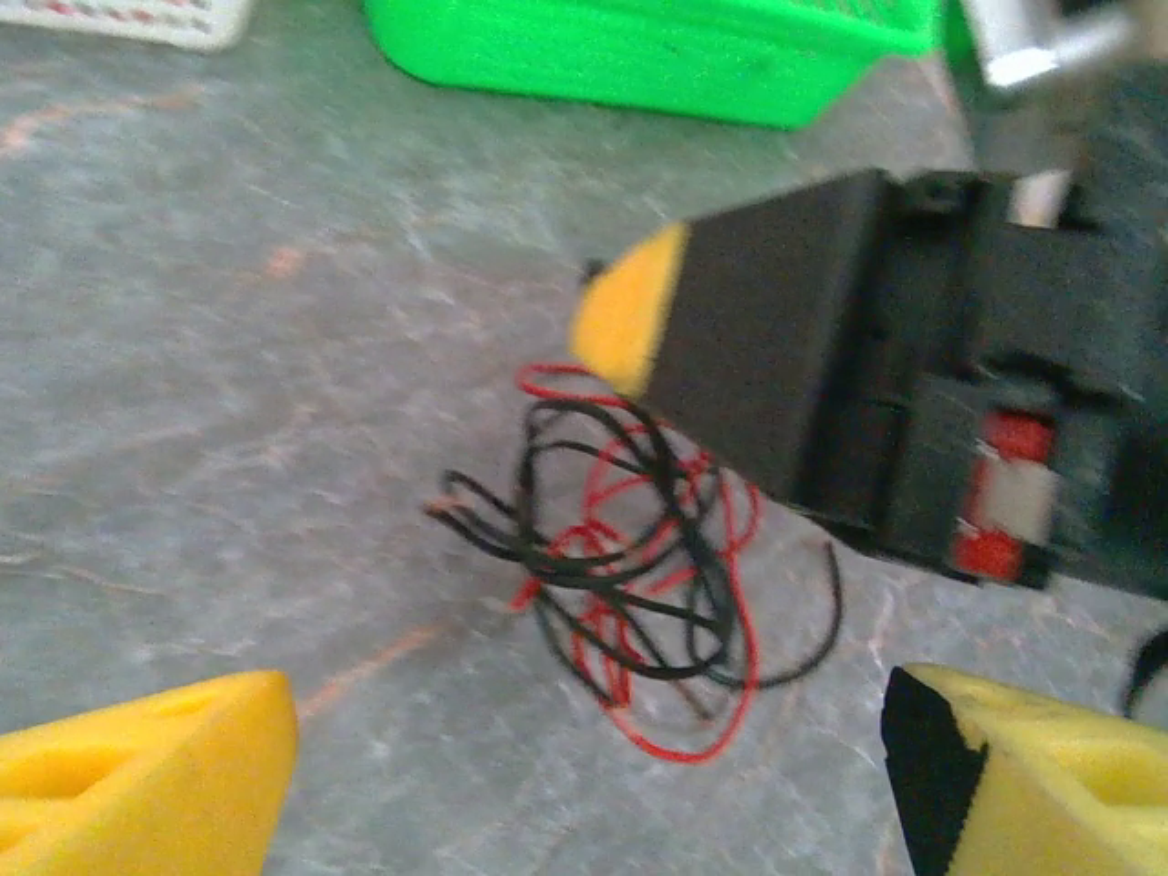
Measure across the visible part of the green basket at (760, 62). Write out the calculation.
True span ≈ 28.4 cm
Edge pixels: (395, 63), (875, 63)
Span in the image = 875 − 395 = 480 px
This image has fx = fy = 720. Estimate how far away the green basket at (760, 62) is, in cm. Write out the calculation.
Depth = focal length × true span / span in the image = 720 × 28.4 / 480 = 42.6 cm
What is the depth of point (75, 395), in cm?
24.9
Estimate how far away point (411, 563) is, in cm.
26.5
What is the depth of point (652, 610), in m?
0.28
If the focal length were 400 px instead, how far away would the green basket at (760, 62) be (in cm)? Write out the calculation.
Depth = focal length × true span / span in the image = 400 × 28.4 / 480 = 23.7 cm
